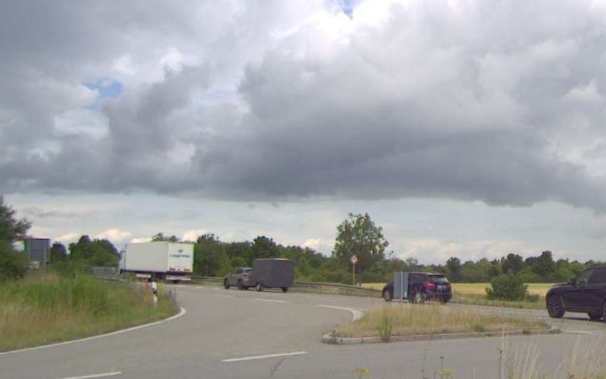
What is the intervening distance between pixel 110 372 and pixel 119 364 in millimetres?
828

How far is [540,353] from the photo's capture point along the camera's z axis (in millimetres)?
10504

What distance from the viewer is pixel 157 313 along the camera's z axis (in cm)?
2126

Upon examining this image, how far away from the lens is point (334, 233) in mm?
58298

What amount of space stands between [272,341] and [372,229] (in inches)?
1753

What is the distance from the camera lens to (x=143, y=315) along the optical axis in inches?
790

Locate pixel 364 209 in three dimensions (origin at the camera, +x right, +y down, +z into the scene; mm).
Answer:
(5397, 1635, 58150)

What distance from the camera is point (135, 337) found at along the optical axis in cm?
1433

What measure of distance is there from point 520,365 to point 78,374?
6.11m

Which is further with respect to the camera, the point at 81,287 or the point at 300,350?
the point at 81,287

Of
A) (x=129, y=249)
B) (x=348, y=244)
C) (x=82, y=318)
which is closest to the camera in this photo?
(x=82, y=318)

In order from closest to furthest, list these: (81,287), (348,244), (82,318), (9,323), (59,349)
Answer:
1. (59,349)
2. (9,323)
3. (82,318)
4. (81,287)
5. (348,244)

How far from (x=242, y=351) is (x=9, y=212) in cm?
3123

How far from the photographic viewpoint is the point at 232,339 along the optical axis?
43.4 feet

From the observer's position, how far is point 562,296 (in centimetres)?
2153

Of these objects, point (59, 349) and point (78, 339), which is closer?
point (59, 349)

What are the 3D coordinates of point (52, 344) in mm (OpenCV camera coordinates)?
(-4553, 2814, 13478)

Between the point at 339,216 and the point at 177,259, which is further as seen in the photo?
the point at 177,259

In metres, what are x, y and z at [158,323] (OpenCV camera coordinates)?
(-3.47, 3.23, 17.46)

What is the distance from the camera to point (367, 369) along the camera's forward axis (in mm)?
9296

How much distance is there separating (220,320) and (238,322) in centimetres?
83

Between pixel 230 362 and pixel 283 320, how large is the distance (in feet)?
23.0

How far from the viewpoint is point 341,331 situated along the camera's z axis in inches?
518
